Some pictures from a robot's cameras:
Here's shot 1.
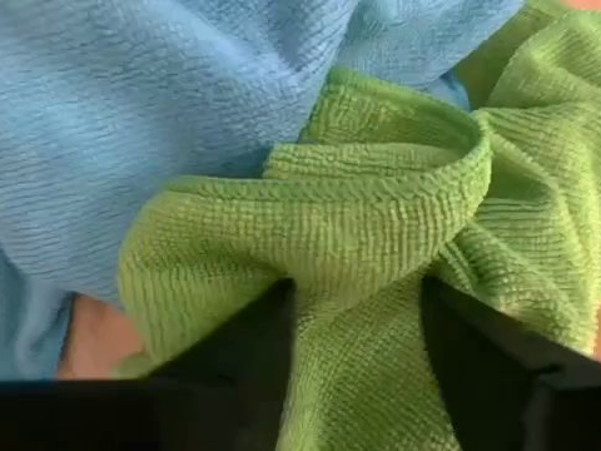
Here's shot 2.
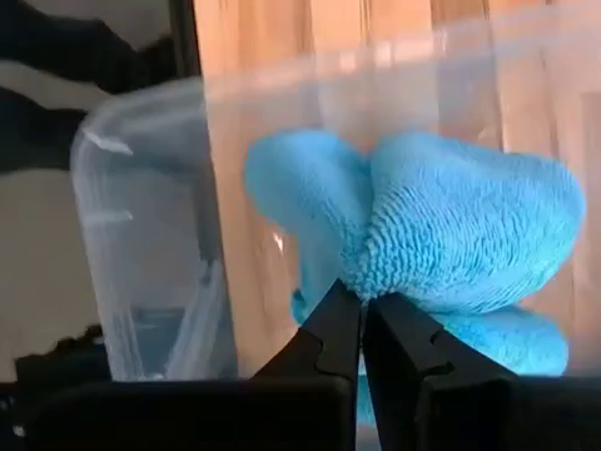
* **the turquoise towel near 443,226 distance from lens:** 0.105 metres
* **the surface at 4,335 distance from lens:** 1.538 metres
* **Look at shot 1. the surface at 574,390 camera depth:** 0.050 metres
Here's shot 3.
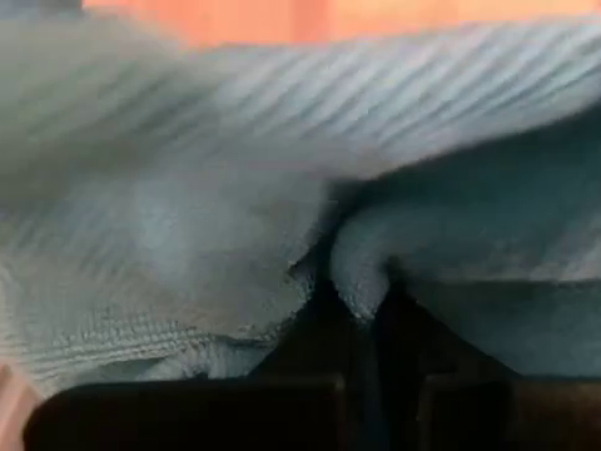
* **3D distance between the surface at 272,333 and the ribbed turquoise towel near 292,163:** 0.039 metres
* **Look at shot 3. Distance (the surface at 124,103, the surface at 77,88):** 0.009 metres
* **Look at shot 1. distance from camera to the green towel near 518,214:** 0.107 metres
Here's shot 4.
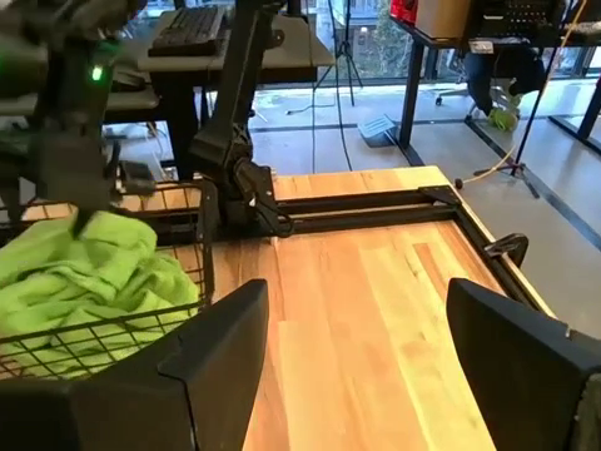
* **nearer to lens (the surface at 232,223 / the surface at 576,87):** The surface at 232,223
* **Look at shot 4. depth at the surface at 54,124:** 0.381 metres
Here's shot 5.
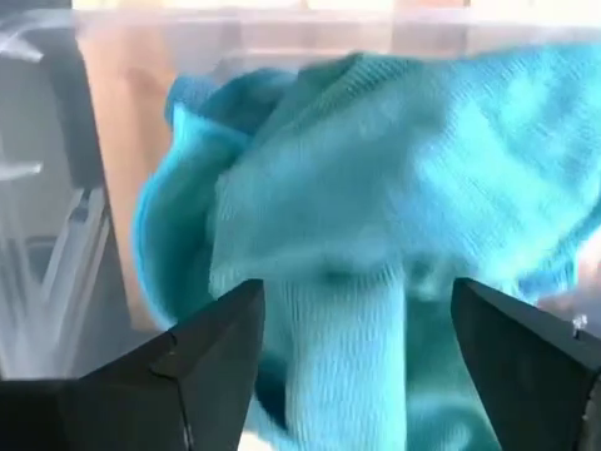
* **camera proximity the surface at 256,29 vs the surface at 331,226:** The surface at 331,226
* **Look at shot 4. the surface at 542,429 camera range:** 0.065 metres
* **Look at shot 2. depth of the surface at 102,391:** 0.036 metres
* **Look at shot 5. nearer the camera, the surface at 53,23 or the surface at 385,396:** The surface at 385,396
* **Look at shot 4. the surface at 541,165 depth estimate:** 2.554 metres
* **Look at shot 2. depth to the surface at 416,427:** 0.060 metres
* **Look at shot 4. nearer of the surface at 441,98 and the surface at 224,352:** The surface at 224,352
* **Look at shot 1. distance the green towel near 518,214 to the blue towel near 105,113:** 0.109 metres
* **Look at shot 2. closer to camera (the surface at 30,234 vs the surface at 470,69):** The surface at 470,69
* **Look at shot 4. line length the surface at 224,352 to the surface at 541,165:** 2.979 metres
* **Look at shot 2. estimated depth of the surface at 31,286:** 1.490 metres
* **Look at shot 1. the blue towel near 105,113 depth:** 0.099 metres
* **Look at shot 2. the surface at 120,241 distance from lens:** 0.210 metres
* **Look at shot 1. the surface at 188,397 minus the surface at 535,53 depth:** -0.082 metres
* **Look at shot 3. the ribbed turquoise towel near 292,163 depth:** 0.075 metres
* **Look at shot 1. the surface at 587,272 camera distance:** 0.112 metres
